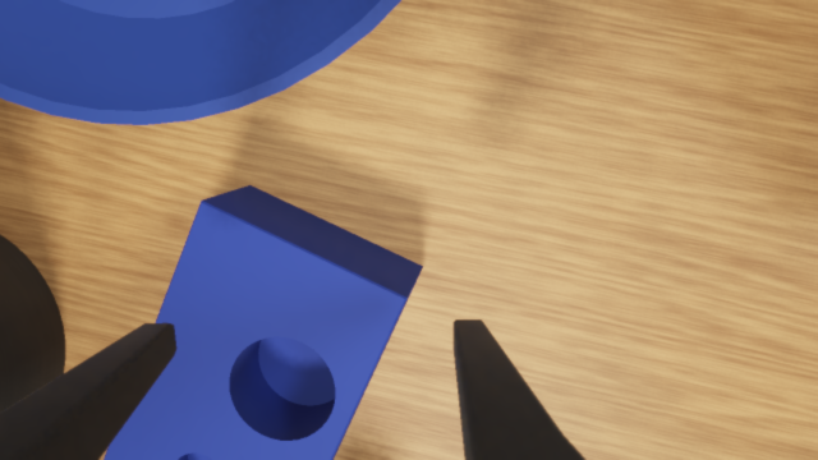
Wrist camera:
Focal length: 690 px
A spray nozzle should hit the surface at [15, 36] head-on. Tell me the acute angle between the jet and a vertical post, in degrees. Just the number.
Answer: 29
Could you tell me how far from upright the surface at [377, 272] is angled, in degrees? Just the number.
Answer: 0
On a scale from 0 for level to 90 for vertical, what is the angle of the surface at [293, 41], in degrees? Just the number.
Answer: 30
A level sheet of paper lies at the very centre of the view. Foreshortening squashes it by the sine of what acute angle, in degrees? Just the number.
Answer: 77
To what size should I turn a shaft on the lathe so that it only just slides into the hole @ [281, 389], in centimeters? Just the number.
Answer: 3
